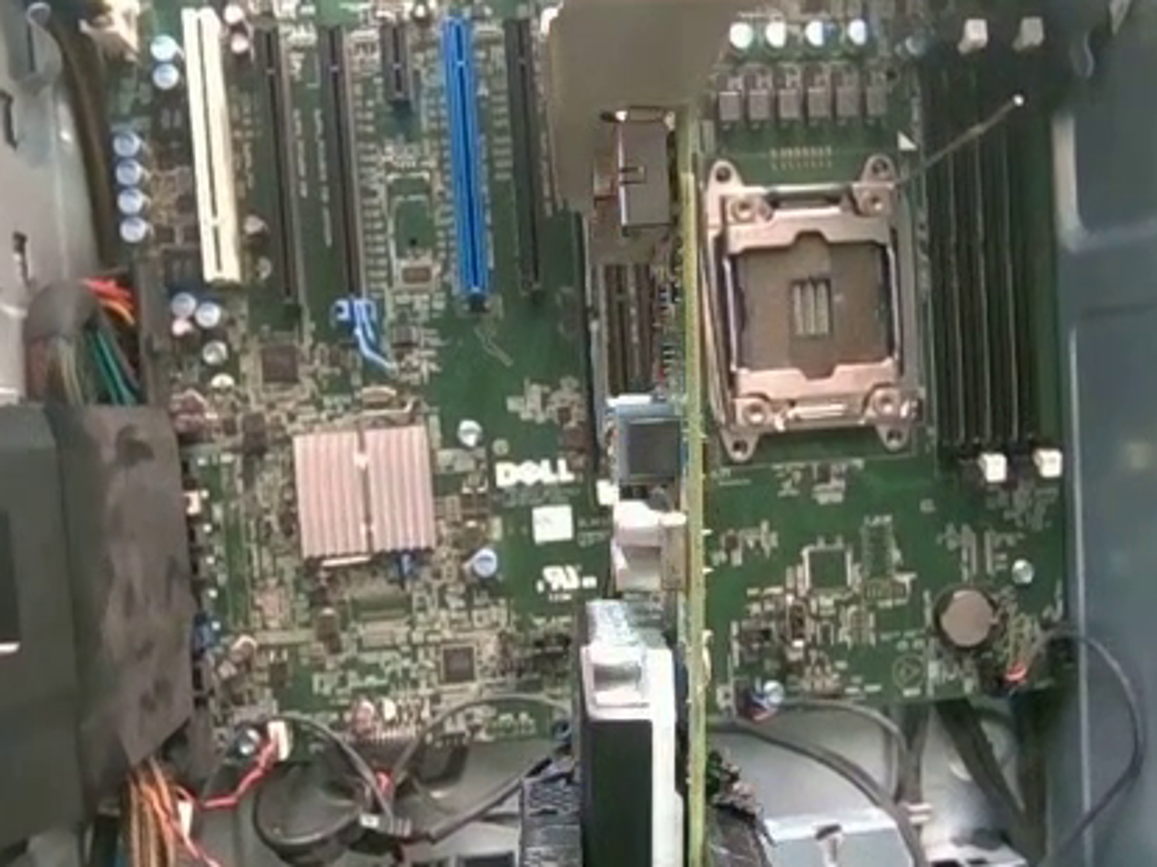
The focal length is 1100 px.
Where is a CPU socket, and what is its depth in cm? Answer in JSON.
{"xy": [812, 291], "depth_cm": 38.2}
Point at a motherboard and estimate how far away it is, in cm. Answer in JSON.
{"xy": [408, 374], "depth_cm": 37.2}
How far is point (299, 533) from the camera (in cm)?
37.0
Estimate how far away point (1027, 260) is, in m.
0.389
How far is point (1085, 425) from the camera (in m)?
0.383
